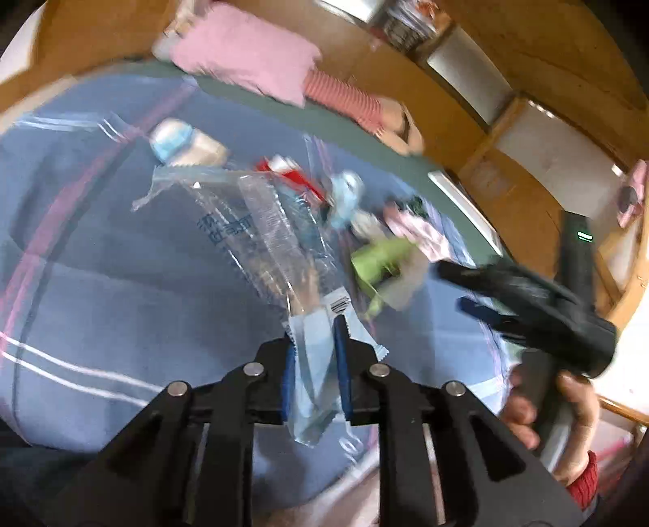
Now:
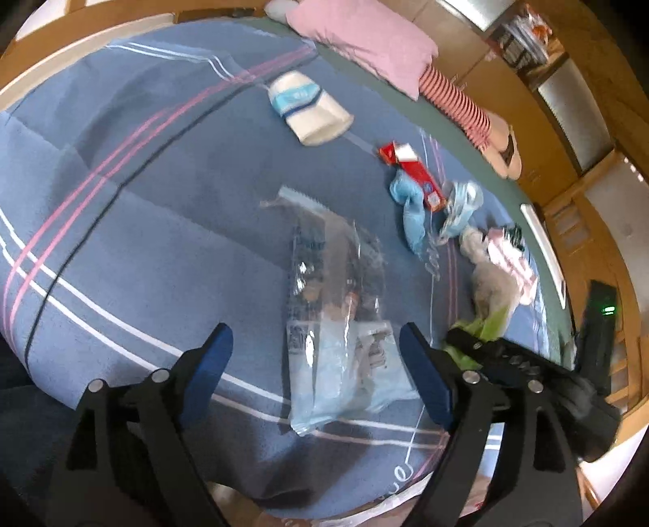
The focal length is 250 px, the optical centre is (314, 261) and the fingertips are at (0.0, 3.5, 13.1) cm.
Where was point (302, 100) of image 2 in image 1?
[178, 145]
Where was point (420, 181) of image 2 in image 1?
[296, 187]
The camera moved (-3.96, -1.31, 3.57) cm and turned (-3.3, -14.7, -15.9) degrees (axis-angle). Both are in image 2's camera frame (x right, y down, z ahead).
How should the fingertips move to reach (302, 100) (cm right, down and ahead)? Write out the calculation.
Same point in image 1: (178, 145)
Lens distortion: too large to triangulate
Depth by eye: about 23.3 cm
Right of the camera: about -1.4 cm
Down from the camera: about -17.6 cm
Offset = (right, down, depth) - fingertips = (-1.4, -17.6, 23.3) - (0.0, 3.5, 13.1) = (-1.4, -21.1, 10.2) cm
Between the fingers? no
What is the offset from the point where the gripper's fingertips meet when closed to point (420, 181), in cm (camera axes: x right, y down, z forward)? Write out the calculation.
Same point in image 1: (296, 187)
Lens distortion: too large to triangulate
Depth by eye: about 27.1 cm
Right of the camera: about 12.7 cm
Down from the camera: about -9.5 cm
Offset = (right, down, depth) - fingertips = (12.7, -9.5, 27.1) - (0.0, 3.5, 13.1) = (12.7, -13.0, 14.0) cm
Between the fingers? no
